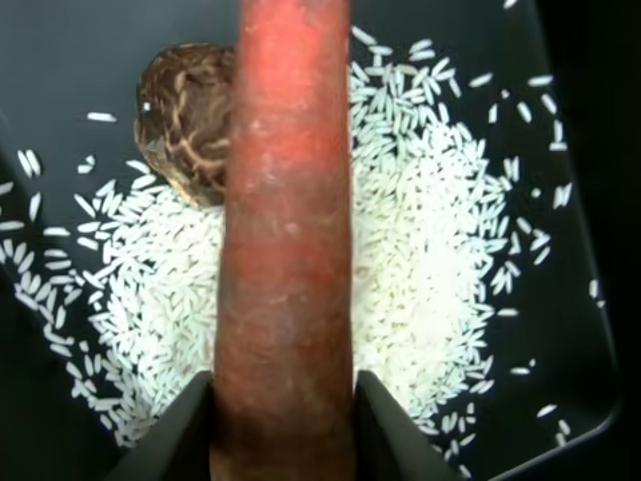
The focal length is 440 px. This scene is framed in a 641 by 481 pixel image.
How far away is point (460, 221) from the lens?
135 mm

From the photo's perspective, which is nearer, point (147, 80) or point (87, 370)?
point (147, 80)

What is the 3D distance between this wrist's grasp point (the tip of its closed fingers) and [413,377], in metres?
0.06

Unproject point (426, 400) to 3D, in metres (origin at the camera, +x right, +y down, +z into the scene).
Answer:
(0.035, 0.053, 0.147)

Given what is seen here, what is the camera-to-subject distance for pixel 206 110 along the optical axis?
8.7cm

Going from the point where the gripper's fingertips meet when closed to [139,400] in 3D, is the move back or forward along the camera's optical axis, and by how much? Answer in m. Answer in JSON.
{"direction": "forward", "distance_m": 0.031}

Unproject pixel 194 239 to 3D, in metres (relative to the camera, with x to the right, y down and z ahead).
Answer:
(-0.035, 0.000, 0.118)

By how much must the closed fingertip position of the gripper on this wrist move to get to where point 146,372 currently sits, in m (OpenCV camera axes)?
(-0.044, 0.005, 0.030)

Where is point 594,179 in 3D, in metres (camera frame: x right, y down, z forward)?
(0.082, -0.018, 0.135)

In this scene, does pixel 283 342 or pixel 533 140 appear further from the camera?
pixel 533 140

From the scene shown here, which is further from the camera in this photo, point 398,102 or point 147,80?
point 398,102

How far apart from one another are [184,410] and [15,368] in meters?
0.08

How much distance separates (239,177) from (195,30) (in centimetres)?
5.3

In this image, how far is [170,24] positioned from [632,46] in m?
0.11

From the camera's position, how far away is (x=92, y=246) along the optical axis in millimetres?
114

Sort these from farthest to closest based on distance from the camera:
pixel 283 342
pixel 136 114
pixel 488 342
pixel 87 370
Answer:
pixel 488 342, pixel 87 370, pixel 136 114, pixel 283 342

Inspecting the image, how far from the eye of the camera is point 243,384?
0.249ft

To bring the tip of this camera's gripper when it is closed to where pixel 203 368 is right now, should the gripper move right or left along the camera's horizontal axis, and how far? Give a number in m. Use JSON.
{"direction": "left", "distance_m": 0.027}

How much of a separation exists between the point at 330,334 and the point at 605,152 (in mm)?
102

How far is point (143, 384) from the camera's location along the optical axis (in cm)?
12.5

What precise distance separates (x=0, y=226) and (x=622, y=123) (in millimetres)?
167

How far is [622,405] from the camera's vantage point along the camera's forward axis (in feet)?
0.54

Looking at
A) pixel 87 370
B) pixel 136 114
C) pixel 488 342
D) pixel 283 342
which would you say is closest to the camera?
pixel 283 342

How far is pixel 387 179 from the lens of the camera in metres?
0.13

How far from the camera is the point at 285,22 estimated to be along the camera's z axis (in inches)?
3.16

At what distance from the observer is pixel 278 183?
7.7 cm
